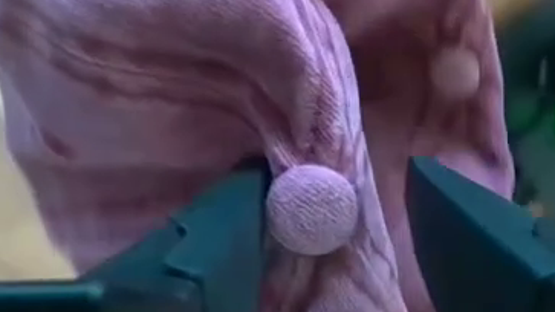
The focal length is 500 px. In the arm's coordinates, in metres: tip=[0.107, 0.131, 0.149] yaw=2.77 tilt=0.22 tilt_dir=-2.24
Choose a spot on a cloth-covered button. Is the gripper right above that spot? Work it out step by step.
Cloth-covered button: pixel (311, 208)
Going straight down, the gripper lands at: (341, 175)
Gap right in the image ≈ -0.009 m
Gap up in the image ≈ 0.000 m
Image right, in the arm's axes = (cos(yaw), sin(yaw)) = (cos(2.77), sin(2.77)) = (-0.932, 0.363)
Image up, in the arm's axes = (-sin(yaw), cos(yaw)) = (-0.363, -0.932)
Move = gap right × image right + gap up × image up = -0.009 × (-0.932, 0.363) + 0.000 × (-0.363, -0.932) = (0.008, -0.003) m
Goal = tip + move = (0.107, 0.131) + (0.008, -0.003) = (0.115, 0.128) m
Distance to move = √(0.008² + (-0.003)²) = 0.009 m
Lined up (within 0.02 m)? 0.009 < 0.02, so yes
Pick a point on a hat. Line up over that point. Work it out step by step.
Hat: pixel (181, 42)
Going straight down, the gripper lands at: (341, 175)
Gap right in the image ≈ -0.034 m
Gap up in the image ≈ 0.029 m
Image right, in the arm's axes = (cos(yaw), sin(yaw)) = (cos(2.77), sin(2.77)) = (-0.932, 0.363)
Image up, in the arm's axes = (-sin(yaw), cos(yaw)) = (-0.363, -0.932)
Move = gap right × image right + gap up × image up = -0.034 × (-0.932, 0.363) + 0.029 × (-0.363, -0.932) = (0.021, -0.039) m
Goal = tip + move = (0.107, 0.131) + (0.021, -0.039) = (0.128, 0.092) m
Distance to move = √(0.021² + (-0.039)²) = 0.044 m
Lined up before moving (within 0.02 m)? 0.044 ≥ 0.02, so no
